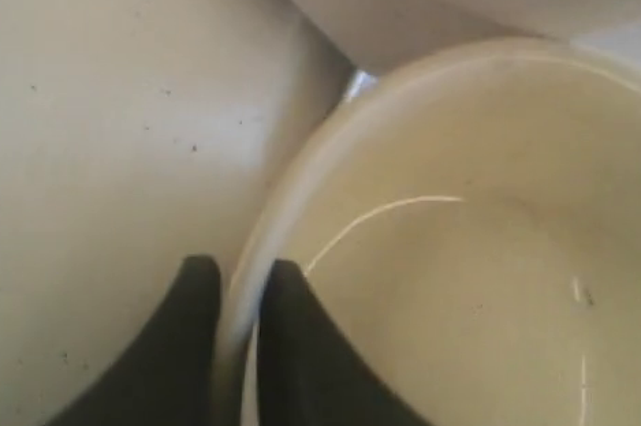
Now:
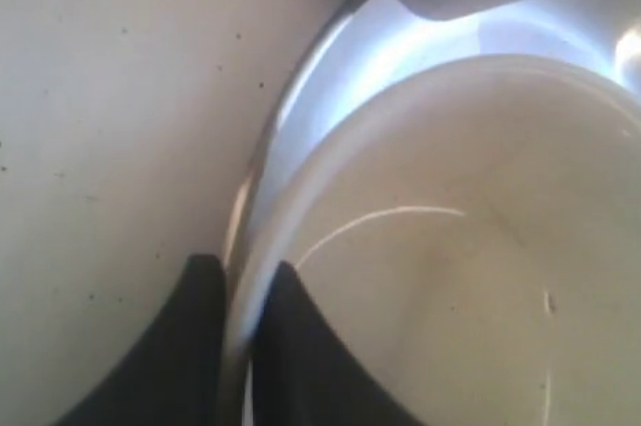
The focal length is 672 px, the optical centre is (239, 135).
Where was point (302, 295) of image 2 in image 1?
on the gripper
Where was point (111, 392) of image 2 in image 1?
on the gripper
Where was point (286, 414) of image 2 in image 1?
on the gripper
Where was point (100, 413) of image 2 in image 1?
on the gripper
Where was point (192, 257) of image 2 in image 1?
on the gripper
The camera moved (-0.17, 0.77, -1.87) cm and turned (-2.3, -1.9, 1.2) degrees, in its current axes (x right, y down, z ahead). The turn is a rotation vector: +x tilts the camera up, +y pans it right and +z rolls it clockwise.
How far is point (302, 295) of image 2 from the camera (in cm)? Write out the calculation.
In image 1: it moves with the camera, so can't triangulate
Depth ≈ 10.2 cm
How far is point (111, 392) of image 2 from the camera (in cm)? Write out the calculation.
In image 1: it moves with the camera, so can't triangulate
Depth ≈ 7.5 cm
